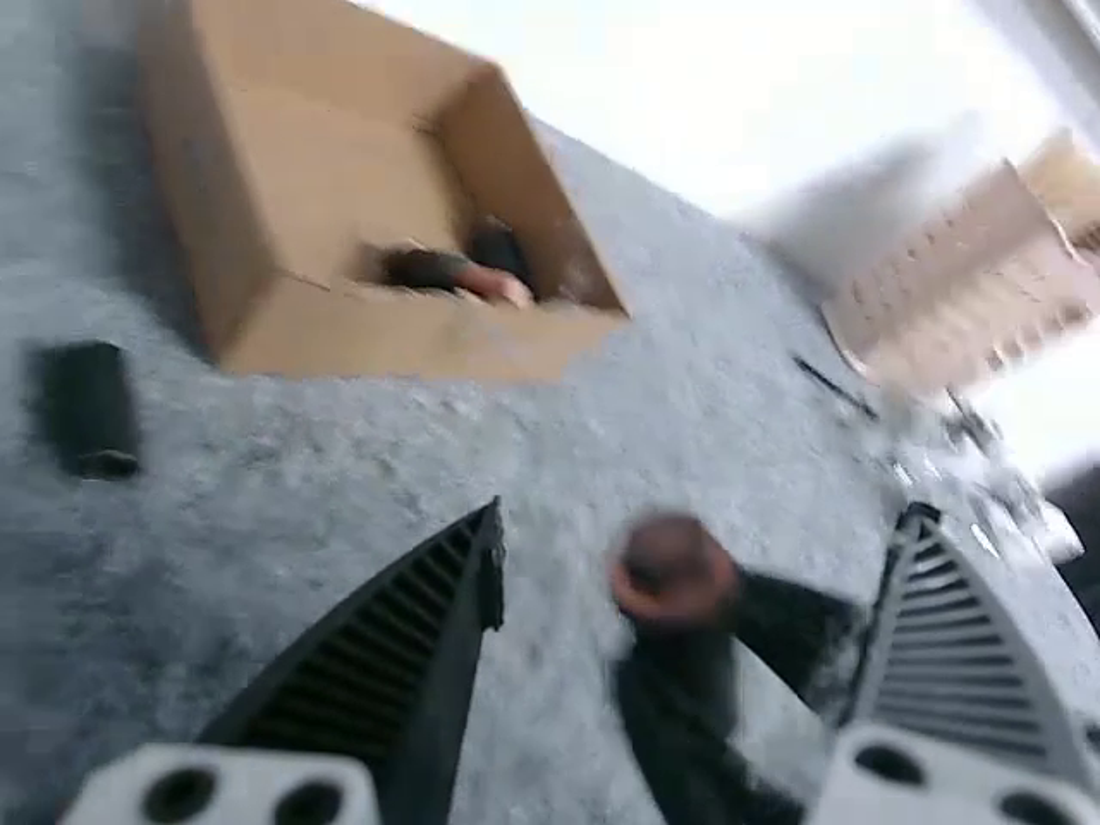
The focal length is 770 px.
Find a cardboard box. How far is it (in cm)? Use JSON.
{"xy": [327, 136], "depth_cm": 33.6}
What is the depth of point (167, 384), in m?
0.225
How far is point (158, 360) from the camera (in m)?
0.228
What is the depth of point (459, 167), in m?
0.379
